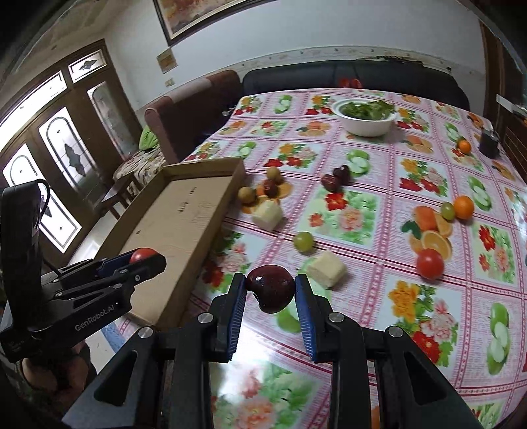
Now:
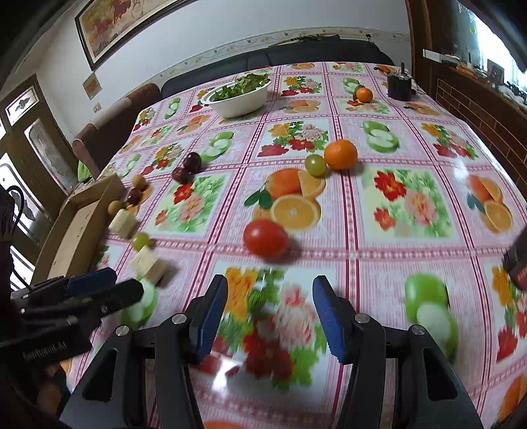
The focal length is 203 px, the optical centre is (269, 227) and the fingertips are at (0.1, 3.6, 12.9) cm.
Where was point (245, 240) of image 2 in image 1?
[419, 263]
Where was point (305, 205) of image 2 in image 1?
[442, 242]
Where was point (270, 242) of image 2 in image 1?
[435, 268]
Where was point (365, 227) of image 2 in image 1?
[475, 266]
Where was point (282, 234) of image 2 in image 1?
[441, 264]
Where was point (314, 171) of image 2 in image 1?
[447, 216]
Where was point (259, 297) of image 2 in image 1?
[422, 306]
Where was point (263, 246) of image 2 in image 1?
[430, 270]
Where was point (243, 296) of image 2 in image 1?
[411, 304]
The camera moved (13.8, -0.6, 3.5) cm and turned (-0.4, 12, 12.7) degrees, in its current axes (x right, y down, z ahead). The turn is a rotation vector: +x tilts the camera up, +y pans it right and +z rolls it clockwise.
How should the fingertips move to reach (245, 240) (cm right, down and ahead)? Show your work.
Same point in image 1: (419, 263)
Lens distortion: too large to triangulate
Depth by eye ≈ 15.2 cm
Right of the camera = (x − centre x) × depth ÷ focal length = (245 − 269) × 15.2 ÷ 203 = -1.8 cm
Down from the camera = (y − centre y) × depth ÷ focal length = (240 − 227) × 15.2 ÷ 203 = 1.0 cm
Offset = (right, down, depth) − fingertips = (-1.8, 1.0, 15.2) − (0.1, 3.6, 12.9) = (-1.9, -2.6, 2.3) cm
Would closing now pinch that exact spot? no
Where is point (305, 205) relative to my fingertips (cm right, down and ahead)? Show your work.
Same point in image 1: (442, 242)
Lens distortion: too large to triangulate
Depth by eye ≈ 18.9 cm
Right of the camera = (x − centre x) × depth ÷ focal length = (305 − 269) × 18.9 ÷ 203 = 3.4 cm
Down from the camera = (y − centre y) × depth ÷ focal length = (205 − 227) × 18.9 ÷ 203 = -2.0 cm
Offset = (right, down, depth) − fingertips = (3.4, -2.0, 18.9) − (0.1, 3.6, 12.9) = (3.3, -5.6, 6.0) cm
Would closing now pinch that exact spot? no
